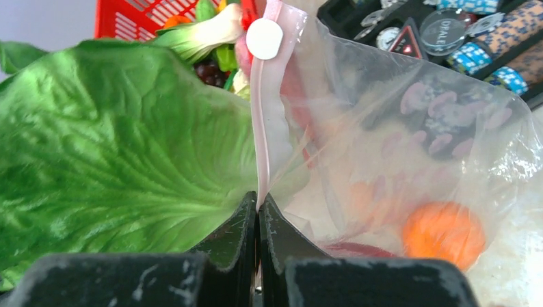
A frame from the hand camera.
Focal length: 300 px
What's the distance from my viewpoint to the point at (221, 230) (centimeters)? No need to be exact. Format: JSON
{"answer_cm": 9}
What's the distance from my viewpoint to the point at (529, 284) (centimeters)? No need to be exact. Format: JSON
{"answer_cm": 34}
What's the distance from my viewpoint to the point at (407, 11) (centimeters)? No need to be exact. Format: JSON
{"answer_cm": 44}
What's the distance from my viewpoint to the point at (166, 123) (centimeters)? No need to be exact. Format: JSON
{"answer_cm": 14}
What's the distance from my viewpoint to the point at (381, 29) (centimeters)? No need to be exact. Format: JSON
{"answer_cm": 46}
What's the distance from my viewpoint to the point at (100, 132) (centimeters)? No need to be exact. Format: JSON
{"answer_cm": 13}
